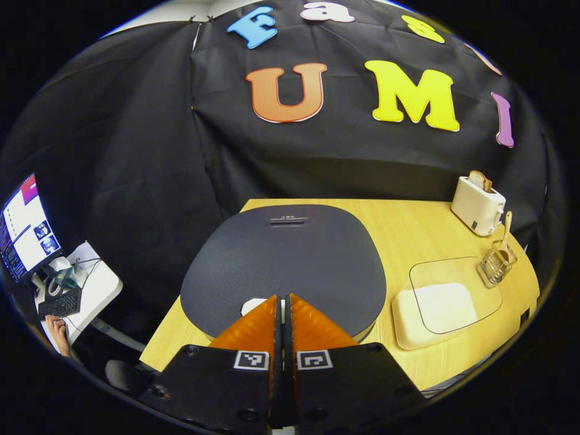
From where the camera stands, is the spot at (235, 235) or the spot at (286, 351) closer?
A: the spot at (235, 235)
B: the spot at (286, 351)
B
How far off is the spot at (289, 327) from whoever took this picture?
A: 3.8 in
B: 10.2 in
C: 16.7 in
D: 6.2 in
A
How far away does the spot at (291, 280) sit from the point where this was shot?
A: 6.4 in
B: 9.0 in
A
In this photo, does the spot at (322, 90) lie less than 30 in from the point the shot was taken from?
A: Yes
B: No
A
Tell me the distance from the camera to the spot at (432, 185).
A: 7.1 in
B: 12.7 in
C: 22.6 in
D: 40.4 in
C
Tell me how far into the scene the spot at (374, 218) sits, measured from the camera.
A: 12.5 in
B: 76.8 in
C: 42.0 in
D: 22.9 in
D
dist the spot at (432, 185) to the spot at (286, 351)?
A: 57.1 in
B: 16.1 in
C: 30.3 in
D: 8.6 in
C
